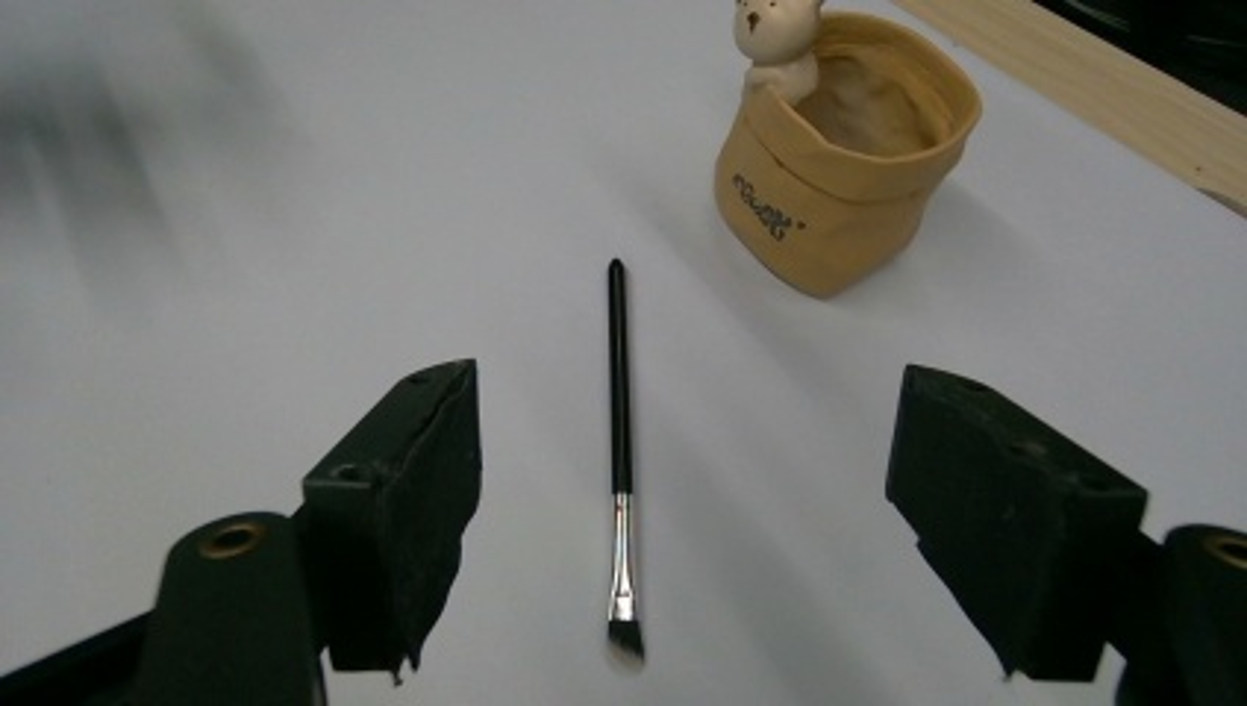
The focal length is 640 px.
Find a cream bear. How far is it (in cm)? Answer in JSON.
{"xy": [769, 48], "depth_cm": 20.2}
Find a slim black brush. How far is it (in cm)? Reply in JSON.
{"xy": [624, 619], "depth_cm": 20.5}
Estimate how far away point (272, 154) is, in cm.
32.0
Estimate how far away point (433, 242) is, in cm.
28.7
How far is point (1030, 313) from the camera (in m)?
0.256
